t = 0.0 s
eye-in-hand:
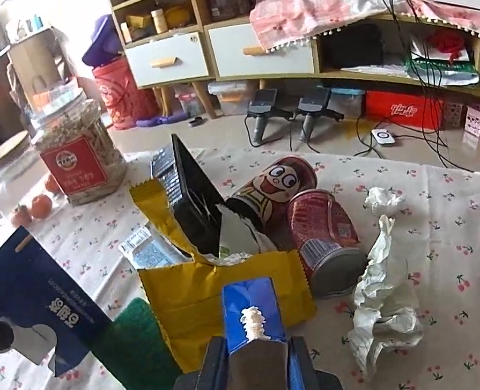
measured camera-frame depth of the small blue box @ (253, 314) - 4.3 inches
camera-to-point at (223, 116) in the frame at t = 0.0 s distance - 53.4 inches
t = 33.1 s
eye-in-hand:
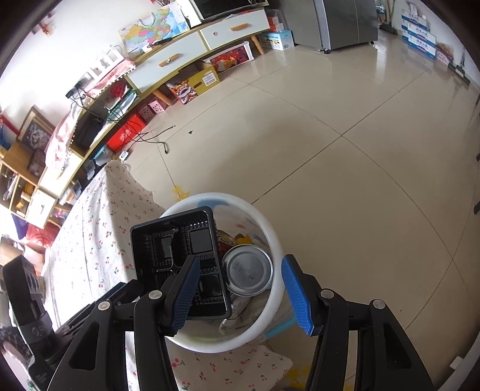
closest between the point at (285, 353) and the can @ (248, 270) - The can @ (248, 270)
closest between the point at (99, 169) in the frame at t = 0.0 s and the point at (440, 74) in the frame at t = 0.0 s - The point at (99, 169) in the frame at t = 0.0 s
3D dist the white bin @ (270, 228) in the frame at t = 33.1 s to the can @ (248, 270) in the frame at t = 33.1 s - 1.8 inches
